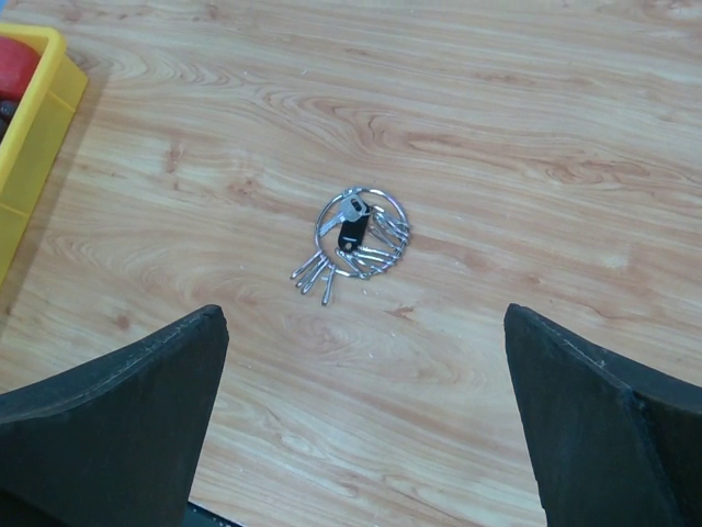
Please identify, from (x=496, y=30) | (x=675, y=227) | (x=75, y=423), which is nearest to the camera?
(x=75, y=423)

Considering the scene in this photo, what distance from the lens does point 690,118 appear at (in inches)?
15.31

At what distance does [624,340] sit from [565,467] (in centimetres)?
30.2

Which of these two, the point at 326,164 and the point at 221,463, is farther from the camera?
the point at 326,164

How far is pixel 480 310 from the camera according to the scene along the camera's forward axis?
0.383 meters

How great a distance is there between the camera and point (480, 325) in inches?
14.96

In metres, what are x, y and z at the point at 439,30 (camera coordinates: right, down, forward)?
(0.088, -0.231, 0.461)

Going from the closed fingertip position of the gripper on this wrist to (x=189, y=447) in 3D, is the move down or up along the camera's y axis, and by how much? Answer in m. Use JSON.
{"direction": "down", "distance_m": 0.030}

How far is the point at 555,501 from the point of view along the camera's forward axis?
10.9 cm

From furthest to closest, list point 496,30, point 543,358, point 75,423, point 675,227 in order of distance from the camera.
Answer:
point 496,30, point 675,227, point 543,358, point 75,423

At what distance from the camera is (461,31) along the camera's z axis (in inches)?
17.93

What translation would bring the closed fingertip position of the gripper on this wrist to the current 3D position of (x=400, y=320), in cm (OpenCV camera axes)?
(4.4, 3.0, 24.5)

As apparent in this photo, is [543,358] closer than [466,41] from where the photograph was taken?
Yes

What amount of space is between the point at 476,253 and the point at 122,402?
343 mm

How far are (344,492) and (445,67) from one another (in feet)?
1.273

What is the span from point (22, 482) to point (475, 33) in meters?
0.492

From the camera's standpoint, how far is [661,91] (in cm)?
40.0

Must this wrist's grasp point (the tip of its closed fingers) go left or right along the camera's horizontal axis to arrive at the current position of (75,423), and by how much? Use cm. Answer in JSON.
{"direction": "left", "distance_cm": 4.2}

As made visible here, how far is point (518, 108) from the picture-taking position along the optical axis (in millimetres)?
422

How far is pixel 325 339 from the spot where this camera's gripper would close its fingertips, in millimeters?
259

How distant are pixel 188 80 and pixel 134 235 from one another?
0.581 feet

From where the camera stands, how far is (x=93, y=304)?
0.458 meters

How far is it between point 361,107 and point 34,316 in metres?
0.380

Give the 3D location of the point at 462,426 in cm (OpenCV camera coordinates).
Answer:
(8.7, 12.7, 36.4)

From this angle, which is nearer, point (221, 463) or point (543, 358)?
point (543, 358)

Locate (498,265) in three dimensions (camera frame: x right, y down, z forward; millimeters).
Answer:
(124, 1, 390)

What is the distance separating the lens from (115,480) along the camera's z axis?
0.286 ft
